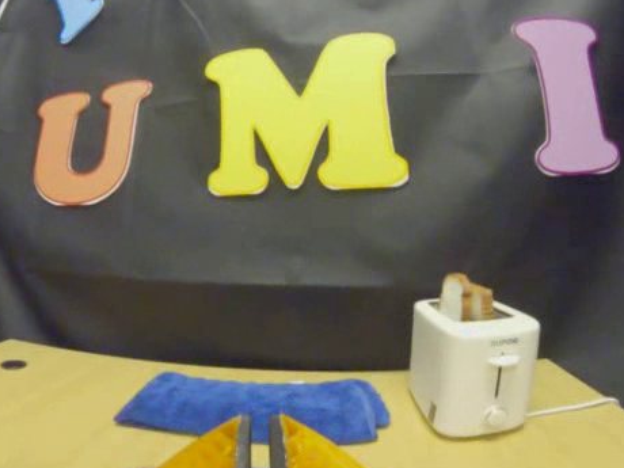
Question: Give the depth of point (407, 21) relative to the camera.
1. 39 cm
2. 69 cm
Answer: 2

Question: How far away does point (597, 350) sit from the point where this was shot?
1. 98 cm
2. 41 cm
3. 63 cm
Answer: 3

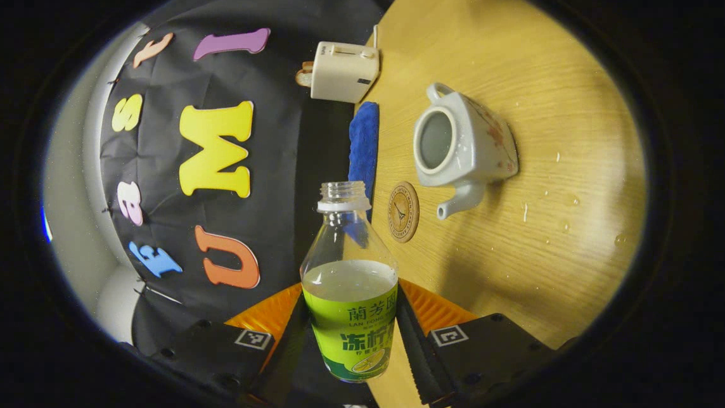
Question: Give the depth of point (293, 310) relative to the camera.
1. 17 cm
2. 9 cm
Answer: 2

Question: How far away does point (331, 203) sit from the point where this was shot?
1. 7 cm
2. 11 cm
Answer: 2

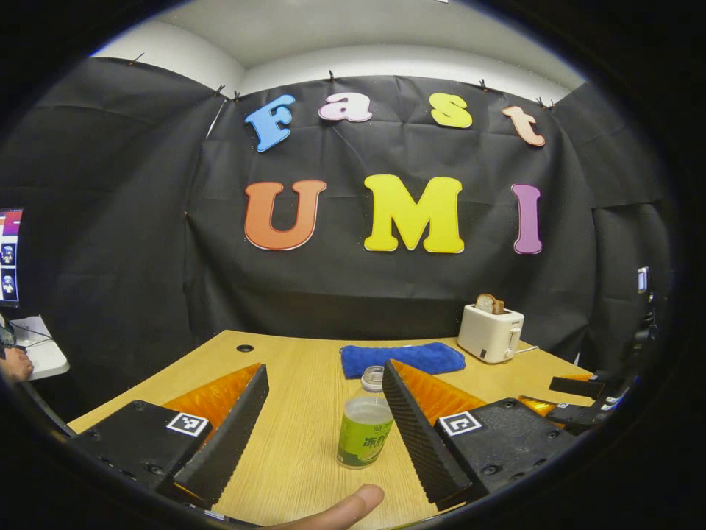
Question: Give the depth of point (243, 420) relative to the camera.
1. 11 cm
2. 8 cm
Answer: 2

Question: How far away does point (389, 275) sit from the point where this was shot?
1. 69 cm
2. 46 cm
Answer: 1

